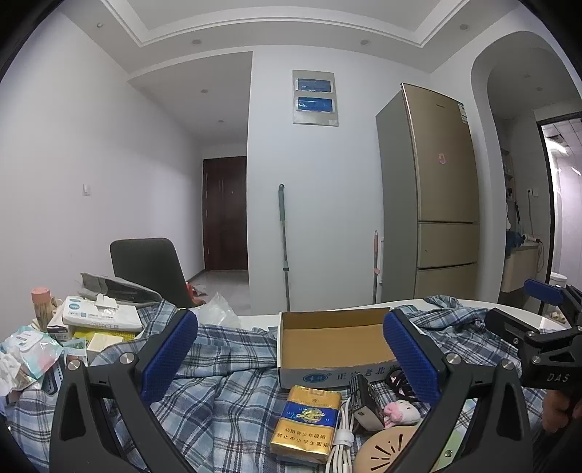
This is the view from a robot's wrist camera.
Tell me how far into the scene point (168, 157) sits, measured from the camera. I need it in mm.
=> It's 2518 mm away.
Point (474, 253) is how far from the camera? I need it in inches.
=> Maybe 41 in.
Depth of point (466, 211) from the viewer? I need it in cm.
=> I'd estimate 100 cm.
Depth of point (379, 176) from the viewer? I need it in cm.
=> It's 146 cm away.
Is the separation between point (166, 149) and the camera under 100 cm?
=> No
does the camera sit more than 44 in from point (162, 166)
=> Yes
